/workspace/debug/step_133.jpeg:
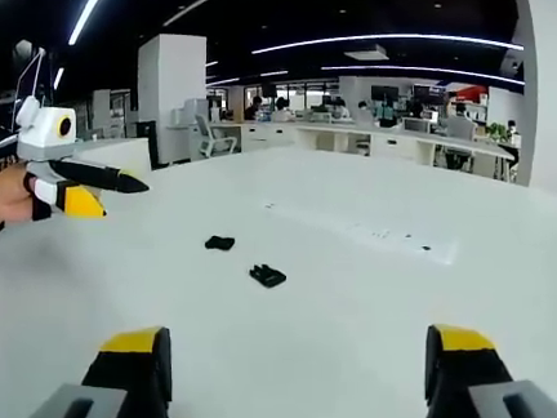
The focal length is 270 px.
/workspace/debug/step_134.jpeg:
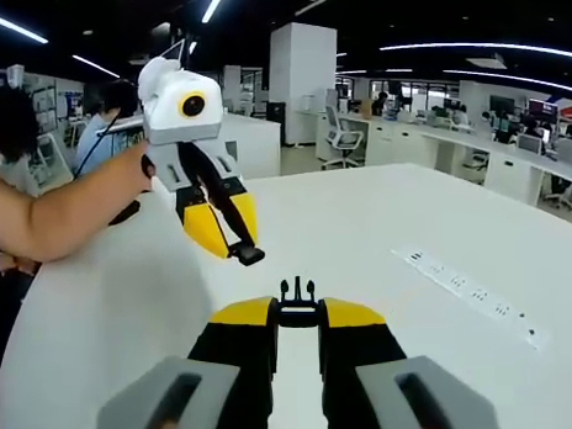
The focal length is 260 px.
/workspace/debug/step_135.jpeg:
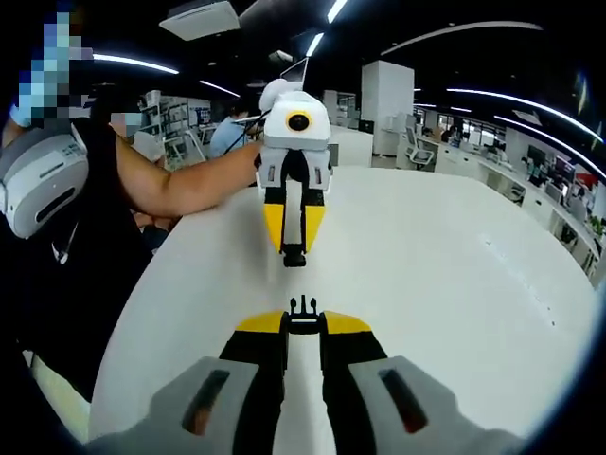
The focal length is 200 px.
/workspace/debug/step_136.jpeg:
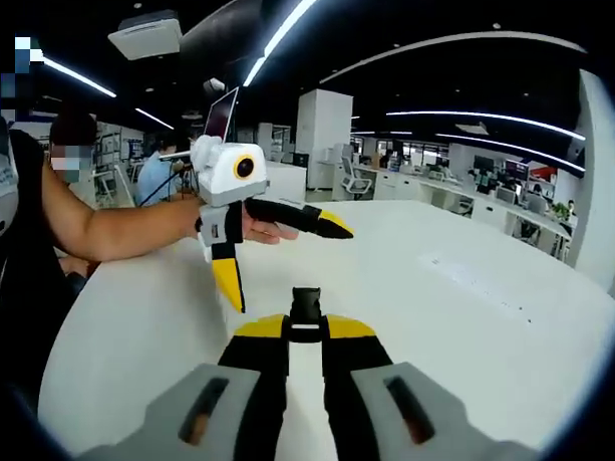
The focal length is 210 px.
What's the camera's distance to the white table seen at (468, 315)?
8.2 inches
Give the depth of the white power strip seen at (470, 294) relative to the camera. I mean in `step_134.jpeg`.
10.9 inches
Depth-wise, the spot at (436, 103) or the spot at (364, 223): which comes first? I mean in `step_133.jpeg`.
the spot at (364, 223)
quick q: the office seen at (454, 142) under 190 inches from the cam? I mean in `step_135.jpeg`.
yep
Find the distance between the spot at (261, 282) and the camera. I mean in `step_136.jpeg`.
11.1 inches
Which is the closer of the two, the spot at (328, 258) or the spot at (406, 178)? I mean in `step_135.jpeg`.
the spot at (328, 258)
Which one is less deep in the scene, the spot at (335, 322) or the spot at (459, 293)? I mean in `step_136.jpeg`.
the spot at (335, 322)
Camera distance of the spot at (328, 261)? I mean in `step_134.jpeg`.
14.7 inches
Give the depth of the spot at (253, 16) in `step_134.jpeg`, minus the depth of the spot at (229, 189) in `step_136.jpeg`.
137.7 inches
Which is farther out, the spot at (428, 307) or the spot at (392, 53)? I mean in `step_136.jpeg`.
the spot at (392, 53)
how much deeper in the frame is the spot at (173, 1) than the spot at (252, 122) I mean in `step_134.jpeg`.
23.4 inches
